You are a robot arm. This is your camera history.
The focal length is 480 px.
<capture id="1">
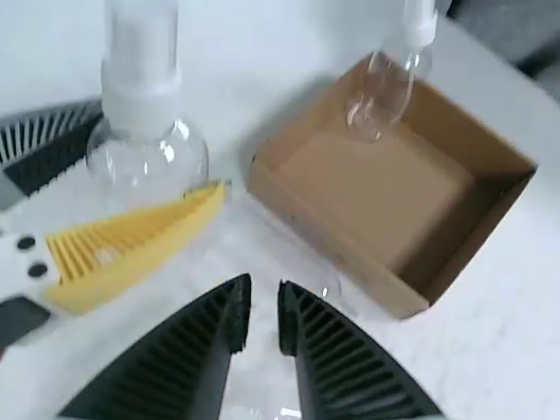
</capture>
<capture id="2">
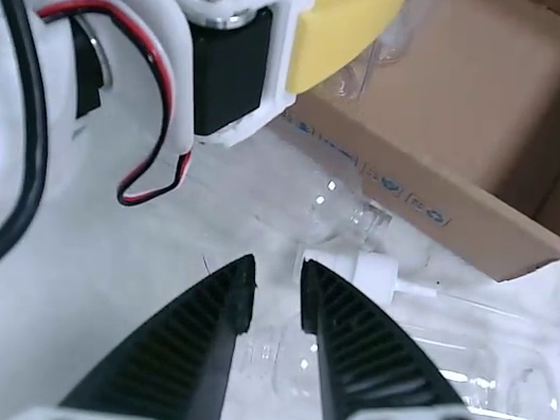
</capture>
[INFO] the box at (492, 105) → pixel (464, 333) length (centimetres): 11.4
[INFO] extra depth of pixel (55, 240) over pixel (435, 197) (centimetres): 3.8
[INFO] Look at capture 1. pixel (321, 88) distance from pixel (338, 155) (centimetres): 7.2
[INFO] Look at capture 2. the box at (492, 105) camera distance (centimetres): 23.8
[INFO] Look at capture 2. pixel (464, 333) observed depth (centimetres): 20.8
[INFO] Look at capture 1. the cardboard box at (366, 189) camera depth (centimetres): 39.5
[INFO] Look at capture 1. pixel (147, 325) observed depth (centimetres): 33.6
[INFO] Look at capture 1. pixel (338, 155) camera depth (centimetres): 40.7
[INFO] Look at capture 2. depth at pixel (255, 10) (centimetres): 10.2
